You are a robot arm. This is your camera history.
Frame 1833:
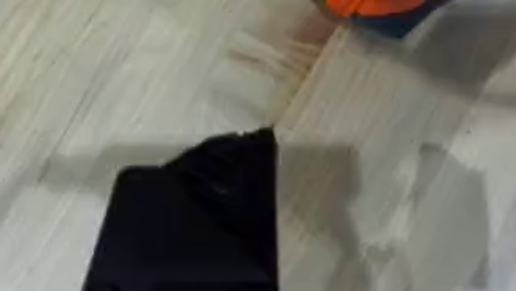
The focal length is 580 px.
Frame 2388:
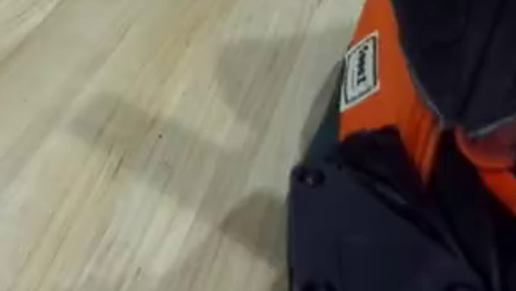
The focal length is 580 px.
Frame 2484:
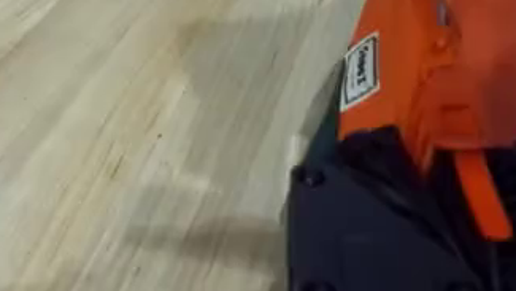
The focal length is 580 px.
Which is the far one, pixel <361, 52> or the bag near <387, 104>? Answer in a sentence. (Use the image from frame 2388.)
Comparing how far pixel <361, 52> and the bag near <387, 104> are from the camera, the farther is pixel <361, 52>.
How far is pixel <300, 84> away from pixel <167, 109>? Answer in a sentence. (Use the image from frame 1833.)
Pixel <300, 84> and pixel <167, 109> are 75 millimeters apart.
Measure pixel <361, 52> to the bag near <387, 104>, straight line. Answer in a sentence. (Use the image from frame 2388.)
Going straight from pixel <361, 52> to the bag near <387, 104> covers 58 millimeters.
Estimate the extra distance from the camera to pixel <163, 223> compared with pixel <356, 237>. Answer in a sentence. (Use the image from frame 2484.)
Subtracting the depth of pixel <356, 237> from that of pixel <163, 223> gives 96 millimeters.
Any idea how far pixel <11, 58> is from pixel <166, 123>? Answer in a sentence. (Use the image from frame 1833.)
The distance from pixel <11, 58> to pixel <166, 123> is 90 millimeters.
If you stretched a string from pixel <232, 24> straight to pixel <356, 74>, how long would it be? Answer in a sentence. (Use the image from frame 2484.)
The straight-line distance between pixel <232, 24> and pixel <356, 74> is 130 millimeters.
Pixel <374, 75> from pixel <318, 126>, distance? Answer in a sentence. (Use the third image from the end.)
The actual distance between pixel <374, 75> and pixel <318, 126> is close to 44 millimeters.
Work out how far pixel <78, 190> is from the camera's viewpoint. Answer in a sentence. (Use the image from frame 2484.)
The camera depth at pixel <78, 190> is 245 millimeters.
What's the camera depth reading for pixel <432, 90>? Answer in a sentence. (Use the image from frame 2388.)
From where the picture was taken, pixel <432, 90> is about 159 millimeters away.
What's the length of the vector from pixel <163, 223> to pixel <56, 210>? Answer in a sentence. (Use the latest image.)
A string stretched from pixel <163, 223> to pixel <56, 210> would measure 43 millimeters.
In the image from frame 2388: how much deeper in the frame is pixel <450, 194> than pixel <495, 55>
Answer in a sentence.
Relative to pixel <495, 55>, pixel <450, 194> is further back by 23 millimeters.
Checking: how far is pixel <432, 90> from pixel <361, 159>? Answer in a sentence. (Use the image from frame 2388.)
The estimated distance from pixel <361, 159> to pixel <432, 90> is 28 millimeters.
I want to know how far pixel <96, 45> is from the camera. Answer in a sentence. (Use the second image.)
Relative to the camera, pixel <96, 45> sits at a depth of 303 millimeters.
